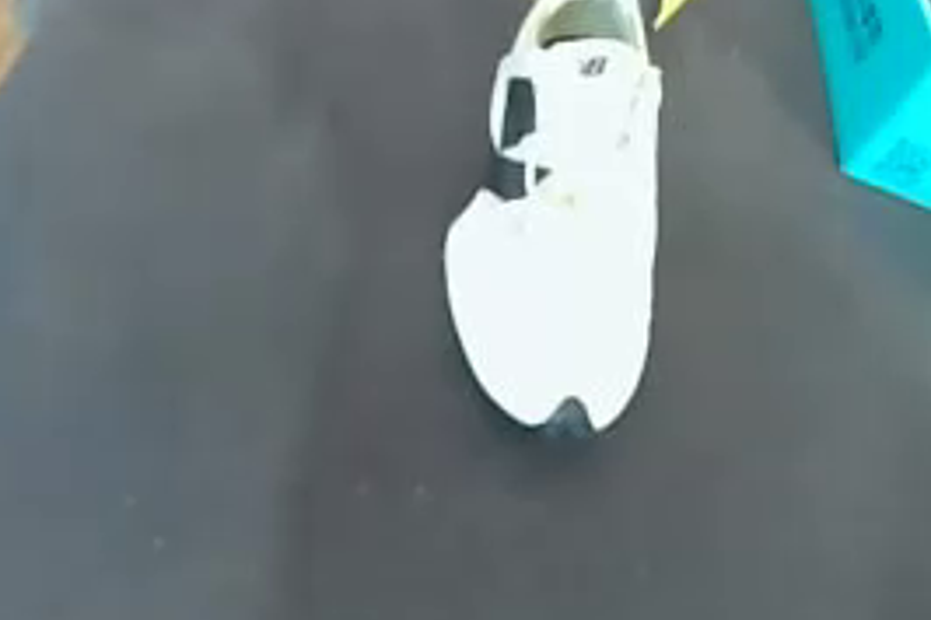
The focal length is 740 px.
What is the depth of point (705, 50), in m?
0.528
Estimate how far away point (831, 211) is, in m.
0.486
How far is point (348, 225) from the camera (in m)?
0.425
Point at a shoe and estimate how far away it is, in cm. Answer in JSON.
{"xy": [547, 257], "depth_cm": 35.1}
